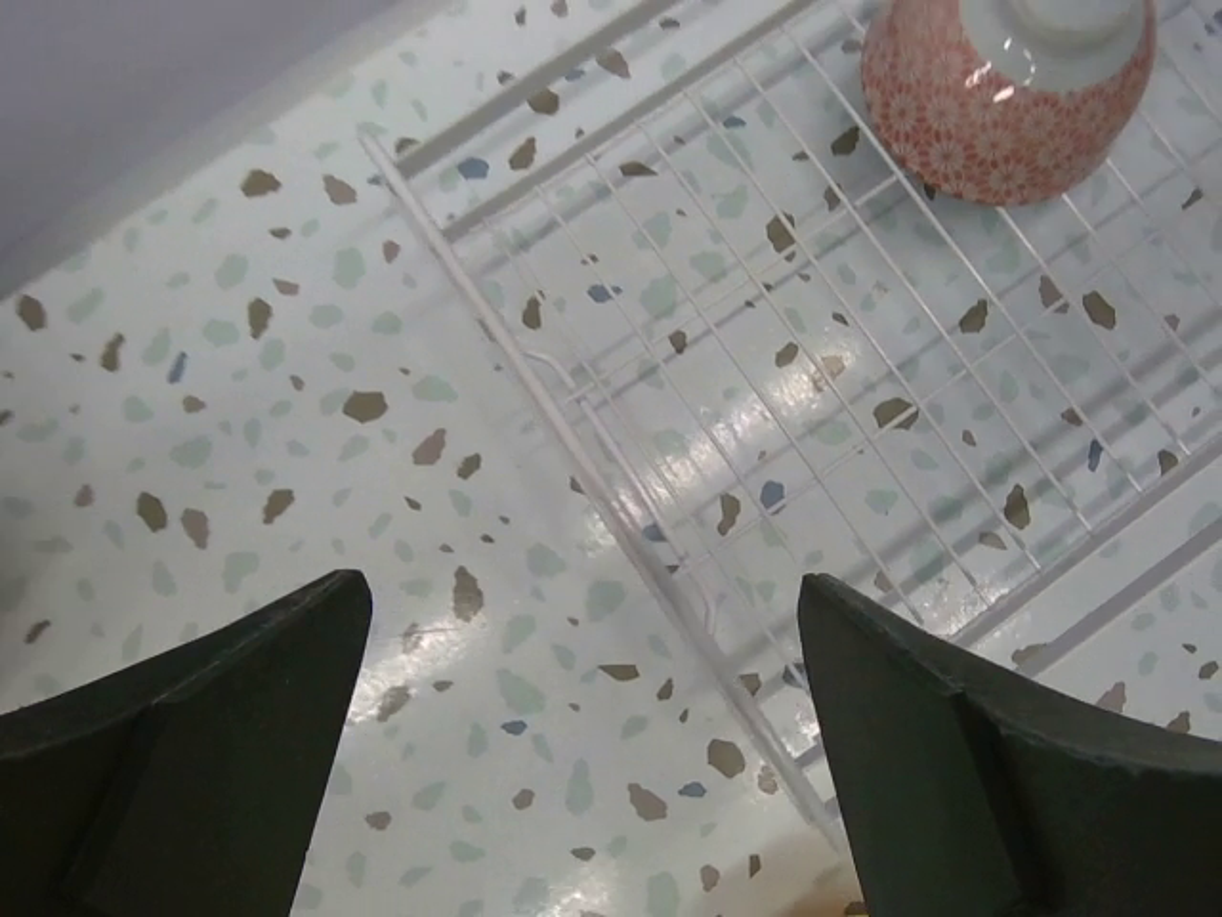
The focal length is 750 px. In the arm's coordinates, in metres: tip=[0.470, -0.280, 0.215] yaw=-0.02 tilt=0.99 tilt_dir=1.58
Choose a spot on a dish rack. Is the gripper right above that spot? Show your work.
Dish rack: at (795, 362)
Where the gripper would land: (619, 582)
Gap right in the picture: about 0.084 m
Gap up in the picture: about 0.104 m
Picture right, in the arm's axes = (cos(yaw), sin(yaw)) = (cos(-0.02), sin(-0.02)) = (1.000, -0.020)
Picture up, in the arm's axes = (-sin(yaw), cos(yaw)) = (0.020, 1.000)
Move = gap right * picture right + gap up * picture up = 0.084 * (1.000, -0.020) + 0.104 * (0.020, 1.000) = (0.086, 0.102) m
New position = tip + move = (0.470, -0.280) + (0.086, 0.102) = (0.556, -0.178) m
Length of the move = sqrt(0.086^2 + 0.102^2) = 0.133 m
Lined up (within 0.02 m)? 0.133 >= 0.02, so no
